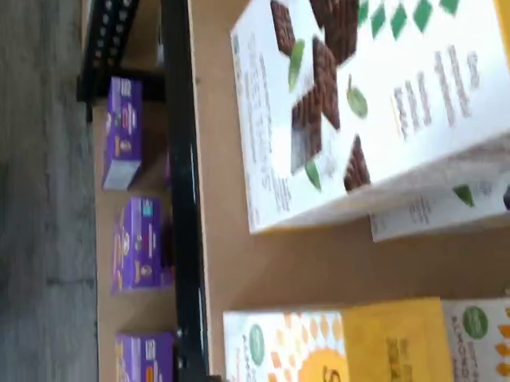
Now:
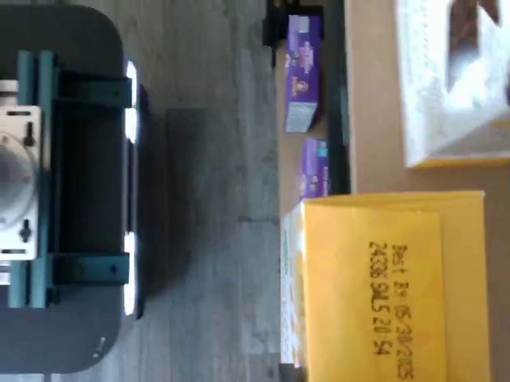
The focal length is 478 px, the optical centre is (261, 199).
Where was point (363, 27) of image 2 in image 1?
[211, 110]
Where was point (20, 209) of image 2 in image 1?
out of view
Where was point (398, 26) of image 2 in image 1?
[241, 112]
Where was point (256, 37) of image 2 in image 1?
[70, 90]
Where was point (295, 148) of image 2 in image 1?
[113, 205]
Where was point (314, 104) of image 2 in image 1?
[137, 162]
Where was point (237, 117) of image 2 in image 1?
[47, 171]
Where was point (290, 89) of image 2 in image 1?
[112, 148]
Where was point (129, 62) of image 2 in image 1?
out of view
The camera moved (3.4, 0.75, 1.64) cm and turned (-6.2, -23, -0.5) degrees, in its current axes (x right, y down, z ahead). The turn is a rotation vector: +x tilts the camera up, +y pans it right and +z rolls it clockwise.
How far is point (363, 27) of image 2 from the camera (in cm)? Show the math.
Same point in image 1: (211, 110)
Lens distortion: small
With the camera's turn undone = (211, 110) rotated by (6.2, 23, 0.5) degrees = (410, 50)
Parallax in x = 410 - 363 = 47 px
Pixels from centre = 410 - 261 = 149 px
Depth = (focal length · move right - pixels from centre · move ahead) / parallax = (478 · 3.4 - 149 · 1.64) / 47 = (1625.2 - 244.36) / 47 = 1380.84 / 47 = 29.4 cm
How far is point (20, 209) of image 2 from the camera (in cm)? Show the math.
Same point in image 1: out of view, so can't triangulate
Depth ≈ 58.8 cm
